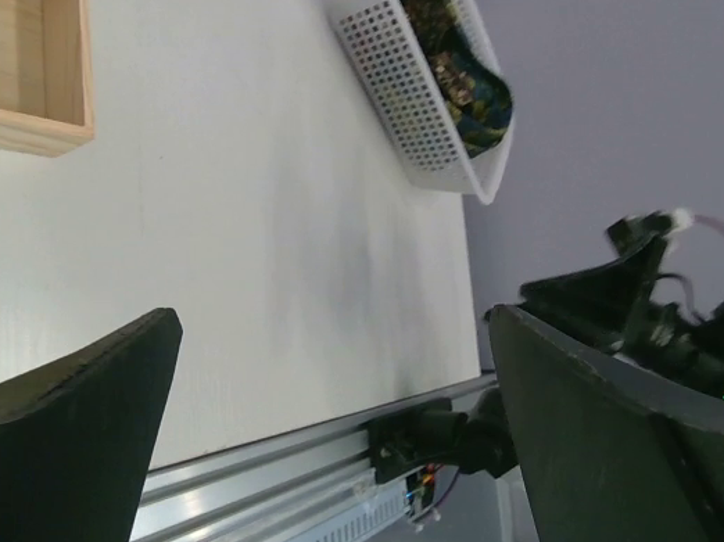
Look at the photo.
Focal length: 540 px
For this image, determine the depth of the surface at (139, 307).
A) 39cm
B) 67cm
A)
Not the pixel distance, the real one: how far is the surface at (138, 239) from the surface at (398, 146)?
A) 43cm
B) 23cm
A)
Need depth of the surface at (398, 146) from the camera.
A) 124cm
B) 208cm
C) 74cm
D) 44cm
C)
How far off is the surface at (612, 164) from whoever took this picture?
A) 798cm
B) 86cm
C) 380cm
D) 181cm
B)
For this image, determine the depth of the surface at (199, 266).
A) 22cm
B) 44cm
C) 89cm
B)
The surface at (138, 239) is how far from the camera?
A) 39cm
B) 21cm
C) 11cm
A)
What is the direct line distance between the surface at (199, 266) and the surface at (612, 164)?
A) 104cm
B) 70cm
B)
